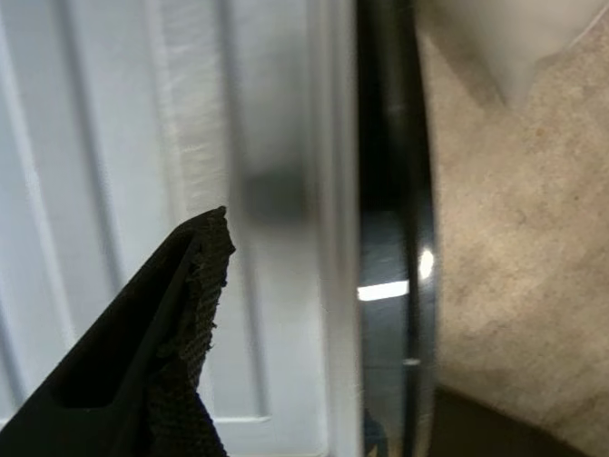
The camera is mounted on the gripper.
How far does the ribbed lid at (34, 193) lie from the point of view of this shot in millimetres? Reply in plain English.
From the viewpoint of this photo, the ribbed lid at (34, 193) is 170 mm away.
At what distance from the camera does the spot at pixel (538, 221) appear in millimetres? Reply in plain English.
In this image, the depth of the spot at pixel (538, 221) is roughly 558 mm.
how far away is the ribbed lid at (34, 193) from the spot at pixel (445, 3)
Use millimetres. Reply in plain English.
The real-world distance between the spot at pixel (445, 3) and the ribbed lid at (34, 193) is approximately 377 mm.
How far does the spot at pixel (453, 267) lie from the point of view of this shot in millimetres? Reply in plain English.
The estimated depth of the spot at pixel (453, 267) from the camera is 592 mm.
